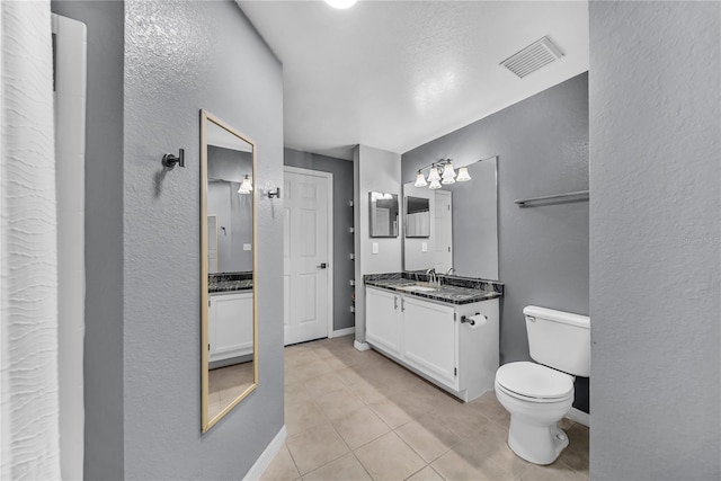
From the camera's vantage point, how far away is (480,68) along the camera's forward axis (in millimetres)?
1784

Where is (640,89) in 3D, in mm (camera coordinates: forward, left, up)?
(737, -770, 415)

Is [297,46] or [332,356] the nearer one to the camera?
[297,46]

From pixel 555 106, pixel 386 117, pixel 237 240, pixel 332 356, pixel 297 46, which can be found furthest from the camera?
pixel 332 356

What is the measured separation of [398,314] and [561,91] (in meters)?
2.24

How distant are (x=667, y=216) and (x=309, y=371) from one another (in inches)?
107

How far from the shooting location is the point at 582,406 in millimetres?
1855

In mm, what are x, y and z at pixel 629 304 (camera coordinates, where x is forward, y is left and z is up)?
(754, -756, -181)

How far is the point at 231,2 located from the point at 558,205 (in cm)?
232

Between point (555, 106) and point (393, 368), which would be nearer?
point (555, 106)

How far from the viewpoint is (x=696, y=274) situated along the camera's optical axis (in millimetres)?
645

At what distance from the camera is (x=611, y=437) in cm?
79

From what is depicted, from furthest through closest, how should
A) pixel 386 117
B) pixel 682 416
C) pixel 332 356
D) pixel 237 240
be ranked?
pixel 332 356 → pixel 386 117 → pixel 237 240 → pixel 682 416

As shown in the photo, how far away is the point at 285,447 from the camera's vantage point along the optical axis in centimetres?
164

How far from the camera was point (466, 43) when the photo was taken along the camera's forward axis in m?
1.56

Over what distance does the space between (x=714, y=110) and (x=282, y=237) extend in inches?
67.4

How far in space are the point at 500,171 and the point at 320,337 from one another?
2836mm

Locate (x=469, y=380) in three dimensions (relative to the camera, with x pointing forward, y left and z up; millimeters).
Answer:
(2127, -863, -1109)

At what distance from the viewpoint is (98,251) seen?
2.37ft

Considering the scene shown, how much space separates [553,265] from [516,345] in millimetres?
741

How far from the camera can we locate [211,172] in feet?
3.68

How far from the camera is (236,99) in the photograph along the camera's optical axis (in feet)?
4.19

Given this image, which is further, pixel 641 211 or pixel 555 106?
pixel 555 106
